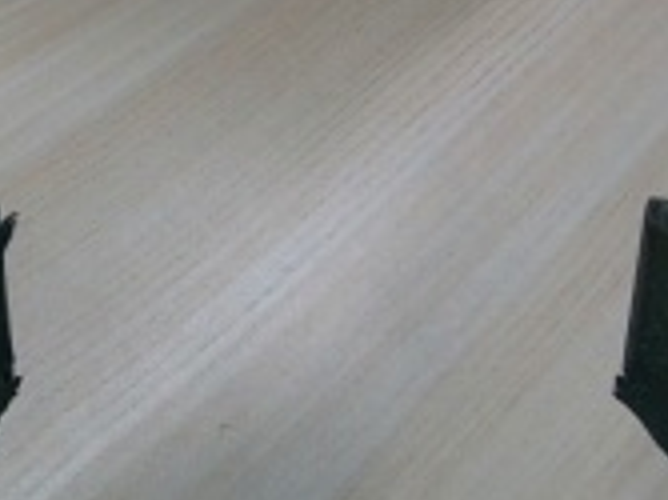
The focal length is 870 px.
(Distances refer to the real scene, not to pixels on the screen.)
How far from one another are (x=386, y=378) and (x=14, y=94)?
90 mm

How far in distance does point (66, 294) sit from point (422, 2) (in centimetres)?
10.4

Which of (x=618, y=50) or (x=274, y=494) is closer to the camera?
(x=274, y=494)

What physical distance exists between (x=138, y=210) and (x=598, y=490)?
0.297 ft

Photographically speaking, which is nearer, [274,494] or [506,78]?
[274,494]

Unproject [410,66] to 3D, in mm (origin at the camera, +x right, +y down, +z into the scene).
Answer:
(16, -39, 186)

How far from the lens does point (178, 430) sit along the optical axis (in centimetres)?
13.8

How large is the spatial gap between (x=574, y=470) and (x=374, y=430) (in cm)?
3.3

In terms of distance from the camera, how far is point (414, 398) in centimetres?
14.8

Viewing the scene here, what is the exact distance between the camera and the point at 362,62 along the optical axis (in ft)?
0.603

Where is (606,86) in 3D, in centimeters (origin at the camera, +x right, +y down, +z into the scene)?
(5.8, -3.6, 19.1)

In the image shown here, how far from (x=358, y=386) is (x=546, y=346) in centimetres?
3.5

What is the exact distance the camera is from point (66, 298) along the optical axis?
14.6 centimetres

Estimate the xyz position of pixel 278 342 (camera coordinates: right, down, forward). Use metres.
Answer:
(-0.010, 0.015, 0.148)

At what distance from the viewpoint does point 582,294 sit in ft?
0.536

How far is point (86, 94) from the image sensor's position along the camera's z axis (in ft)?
0.552

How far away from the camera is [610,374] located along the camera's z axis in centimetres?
15.6

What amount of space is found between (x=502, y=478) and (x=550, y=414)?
0.048 ft

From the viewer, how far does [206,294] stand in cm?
15.1

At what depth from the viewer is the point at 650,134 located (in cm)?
18.6
